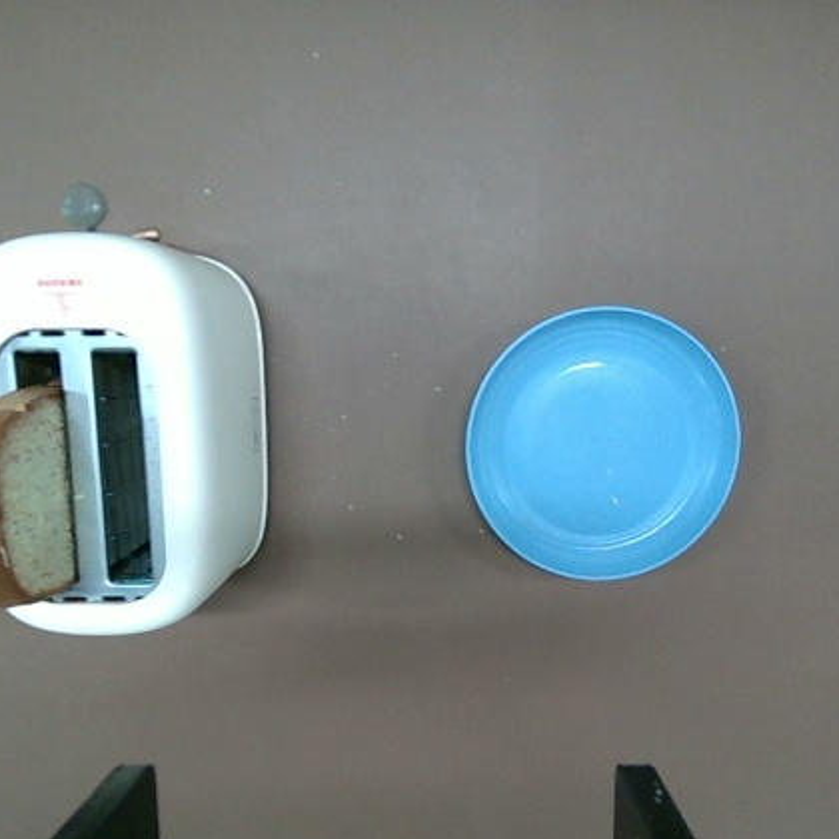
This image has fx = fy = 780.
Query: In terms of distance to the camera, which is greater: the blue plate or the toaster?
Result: My answer is the blue plate.
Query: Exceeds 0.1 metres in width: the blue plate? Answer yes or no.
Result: yes
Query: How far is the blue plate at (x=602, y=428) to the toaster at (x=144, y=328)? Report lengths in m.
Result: 0.324 metres or so.
